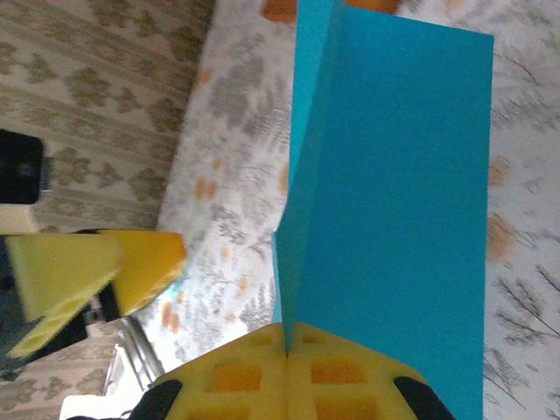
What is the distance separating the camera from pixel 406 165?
15.1cm

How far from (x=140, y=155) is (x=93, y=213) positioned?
0.14 m

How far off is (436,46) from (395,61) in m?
0.02

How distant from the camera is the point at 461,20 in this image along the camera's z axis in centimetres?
22.9

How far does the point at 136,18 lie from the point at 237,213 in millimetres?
444

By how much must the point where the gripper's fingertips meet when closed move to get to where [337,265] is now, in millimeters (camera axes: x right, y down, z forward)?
(22, -12, 51)

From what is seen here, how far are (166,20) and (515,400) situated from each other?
2.379 feet

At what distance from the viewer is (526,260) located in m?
0.18

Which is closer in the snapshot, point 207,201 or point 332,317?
point 332,317

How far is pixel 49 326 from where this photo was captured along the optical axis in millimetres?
145

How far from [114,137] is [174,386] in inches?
25.63

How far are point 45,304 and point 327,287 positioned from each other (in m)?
0.11

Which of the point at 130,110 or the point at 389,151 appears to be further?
the point at 130,110

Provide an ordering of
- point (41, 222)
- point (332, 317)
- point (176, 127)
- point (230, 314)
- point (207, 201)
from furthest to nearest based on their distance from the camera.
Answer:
point (176, 127) → point (41, 222) → point (207, 201) → point (230, 314) → point (332, 317)

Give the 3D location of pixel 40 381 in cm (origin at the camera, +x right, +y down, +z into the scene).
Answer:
(-45.4, 32.2, 63.4)

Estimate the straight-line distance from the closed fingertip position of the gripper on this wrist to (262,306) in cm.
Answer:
26.1

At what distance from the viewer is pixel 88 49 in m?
0.57

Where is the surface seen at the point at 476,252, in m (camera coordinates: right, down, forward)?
(0.087, 0.019, 0.152)

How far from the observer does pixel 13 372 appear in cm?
15.8

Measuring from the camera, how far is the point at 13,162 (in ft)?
0.64

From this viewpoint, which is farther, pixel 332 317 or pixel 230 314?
pixel 230 314

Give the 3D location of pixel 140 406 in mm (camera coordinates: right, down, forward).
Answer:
(-23, 32, 56)

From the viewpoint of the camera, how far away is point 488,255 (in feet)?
0.63

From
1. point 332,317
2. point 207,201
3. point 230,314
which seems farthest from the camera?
point 207,201

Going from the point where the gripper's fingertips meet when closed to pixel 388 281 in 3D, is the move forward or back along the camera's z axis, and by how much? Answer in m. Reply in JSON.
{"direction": "forward", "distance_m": 0.054}

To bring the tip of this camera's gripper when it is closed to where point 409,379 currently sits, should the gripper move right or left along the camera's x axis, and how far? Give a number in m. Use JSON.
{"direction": "right", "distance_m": 0.022}

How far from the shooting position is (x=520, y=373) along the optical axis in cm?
17.0
